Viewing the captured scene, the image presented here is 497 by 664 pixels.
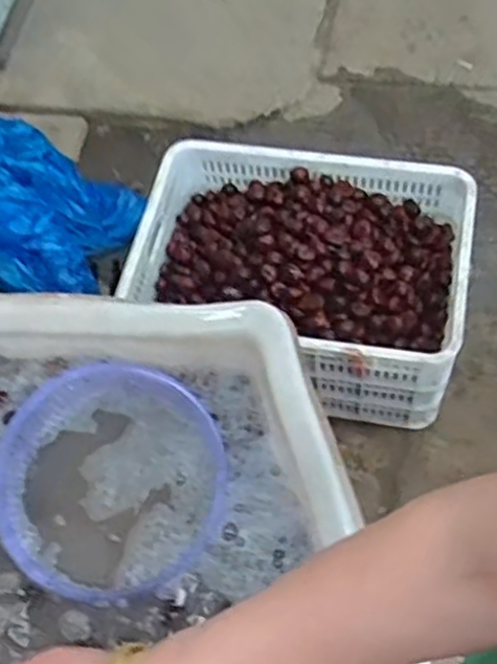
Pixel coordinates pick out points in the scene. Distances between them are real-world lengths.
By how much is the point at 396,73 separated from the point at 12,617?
5.635 ft

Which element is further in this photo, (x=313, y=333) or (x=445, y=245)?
(x=445, y=245)

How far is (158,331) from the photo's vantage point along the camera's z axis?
991 millimetres

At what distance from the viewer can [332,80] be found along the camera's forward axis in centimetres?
208.4

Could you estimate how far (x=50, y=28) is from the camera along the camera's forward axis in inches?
79.86

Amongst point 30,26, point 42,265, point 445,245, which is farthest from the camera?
point 30,26

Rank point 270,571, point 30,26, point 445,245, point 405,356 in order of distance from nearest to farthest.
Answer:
point 270,571
point 405,356
point 445,245
point 30,26

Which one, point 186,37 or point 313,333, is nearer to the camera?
point 313,333

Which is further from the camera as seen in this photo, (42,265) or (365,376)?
(42,265)

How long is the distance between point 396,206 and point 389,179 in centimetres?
5.8

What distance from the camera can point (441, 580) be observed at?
15.22 inches

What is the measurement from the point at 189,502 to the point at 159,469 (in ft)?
0.197

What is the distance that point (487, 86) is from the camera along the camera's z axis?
1.999 m

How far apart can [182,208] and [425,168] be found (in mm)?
538

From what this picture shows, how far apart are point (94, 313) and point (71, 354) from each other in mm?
103

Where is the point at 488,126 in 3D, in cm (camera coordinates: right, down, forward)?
(62.2, -53.4, 190.3)

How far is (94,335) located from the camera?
101.5 centimetres

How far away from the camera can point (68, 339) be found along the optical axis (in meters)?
1.034

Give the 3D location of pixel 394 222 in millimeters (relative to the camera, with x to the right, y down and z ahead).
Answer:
(299, -223, 1503)

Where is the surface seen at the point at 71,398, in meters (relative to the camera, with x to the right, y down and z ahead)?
(-0.238, 0.090, 1.015)

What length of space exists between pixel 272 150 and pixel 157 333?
659 millimetres

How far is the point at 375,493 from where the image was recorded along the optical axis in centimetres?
150.1

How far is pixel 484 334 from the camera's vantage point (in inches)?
64.94
